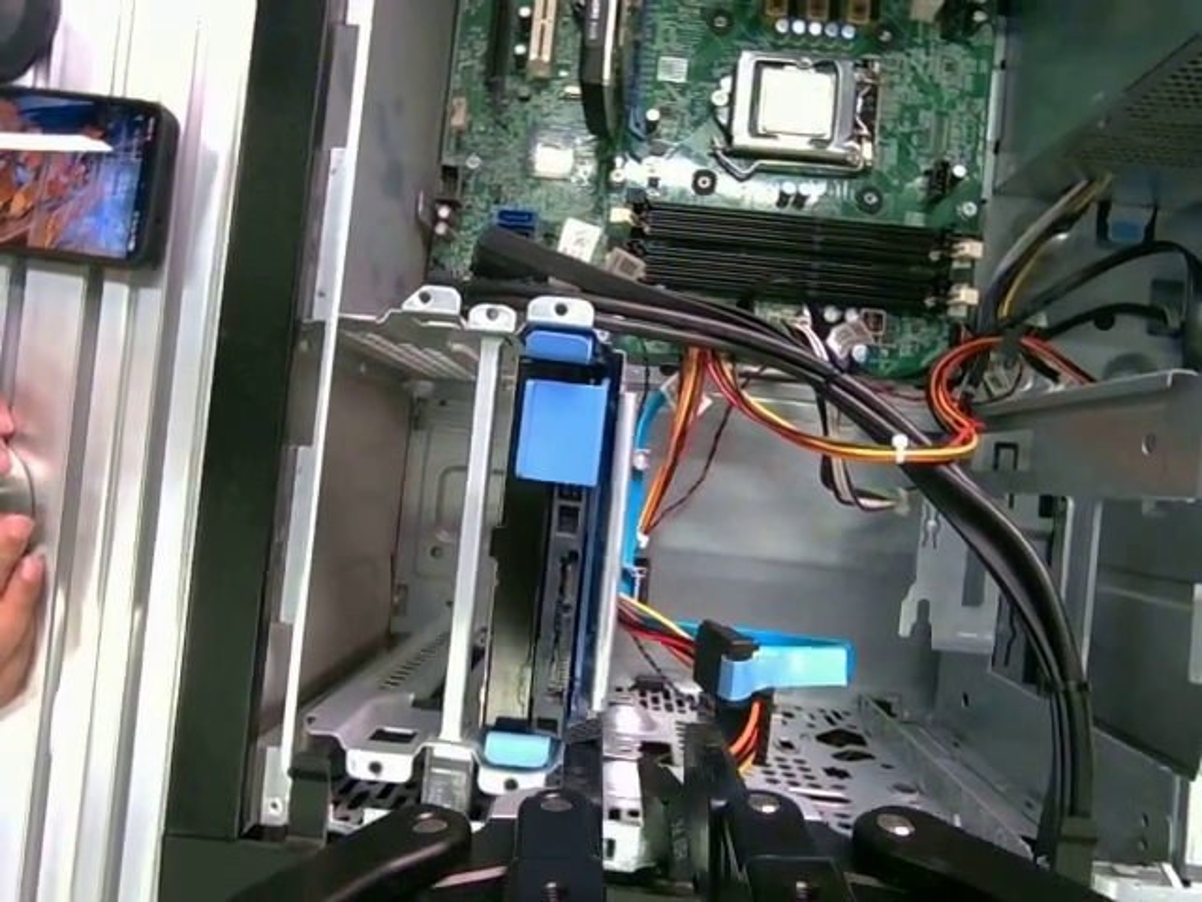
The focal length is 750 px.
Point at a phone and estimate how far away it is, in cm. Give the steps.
Position in the image: (85, 158)
Endpoints: (73, 260), (91, 96)
Size in pixels = √((91 − 73)² + (260 − 96)²) = 165 px
Real size ≈ 7.9 cm
Distance = focal length × real size / size in pixels = 750 × 7.9 / 165 = 35.9 cm
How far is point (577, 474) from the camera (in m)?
0.193
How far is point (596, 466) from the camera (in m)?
0.194
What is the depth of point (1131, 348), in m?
0.337
